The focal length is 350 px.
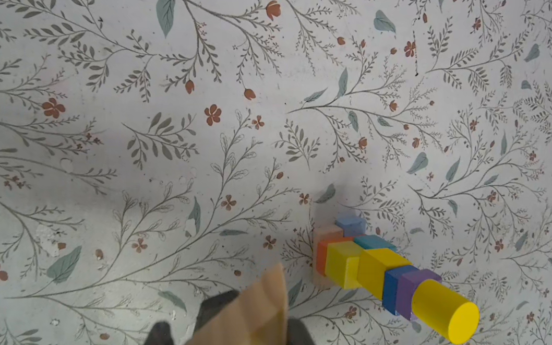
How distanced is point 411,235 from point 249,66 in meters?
0.289

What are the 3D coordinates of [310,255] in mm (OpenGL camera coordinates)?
(33, -82, -394)

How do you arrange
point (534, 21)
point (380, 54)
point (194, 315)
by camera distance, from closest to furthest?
point (194, 315) → point (380, 54) → point (534, 21)

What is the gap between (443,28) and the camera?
417 mm

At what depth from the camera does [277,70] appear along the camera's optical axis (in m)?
0.328

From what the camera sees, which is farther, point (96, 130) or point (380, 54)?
point (380, 54)

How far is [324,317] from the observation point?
422 mm

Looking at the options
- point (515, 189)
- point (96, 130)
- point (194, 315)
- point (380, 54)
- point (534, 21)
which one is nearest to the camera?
point (96, 130)

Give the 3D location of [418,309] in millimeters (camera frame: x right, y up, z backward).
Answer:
(103, -95, -289)

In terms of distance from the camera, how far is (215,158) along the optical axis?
317 mm

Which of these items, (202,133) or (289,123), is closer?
(202,133)

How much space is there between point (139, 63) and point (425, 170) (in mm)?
349

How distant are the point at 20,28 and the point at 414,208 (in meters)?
0.436

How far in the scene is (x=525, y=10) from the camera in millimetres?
478

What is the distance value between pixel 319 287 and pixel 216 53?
0.856 feet

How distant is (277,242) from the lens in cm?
37.0

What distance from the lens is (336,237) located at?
1.257 feet

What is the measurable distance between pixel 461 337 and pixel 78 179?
302 mm

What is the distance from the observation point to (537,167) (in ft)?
1.832

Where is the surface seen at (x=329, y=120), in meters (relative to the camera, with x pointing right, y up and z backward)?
(0.051, 0.051, -0.368)

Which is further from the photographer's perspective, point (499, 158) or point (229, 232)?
point (499, 158)

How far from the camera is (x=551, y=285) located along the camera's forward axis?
2.106ft

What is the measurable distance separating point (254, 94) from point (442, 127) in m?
0.253
